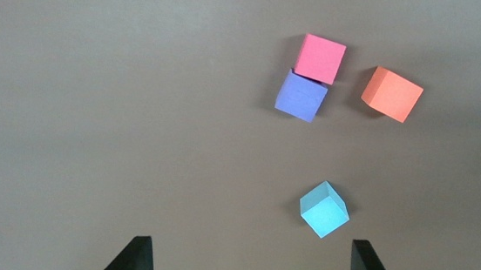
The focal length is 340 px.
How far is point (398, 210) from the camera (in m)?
0.632
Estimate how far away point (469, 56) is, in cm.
54.6
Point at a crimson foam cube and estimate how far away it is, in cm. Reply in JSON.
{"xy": [320, 56], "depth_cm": 49.7}
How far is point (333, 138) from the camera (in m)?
0.596
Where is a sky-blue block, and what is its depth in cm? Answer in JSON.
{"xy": [324, 212], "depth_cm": 57.4}
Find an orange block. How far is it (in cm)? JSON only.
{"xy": [389, 94], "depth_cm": 50.9}
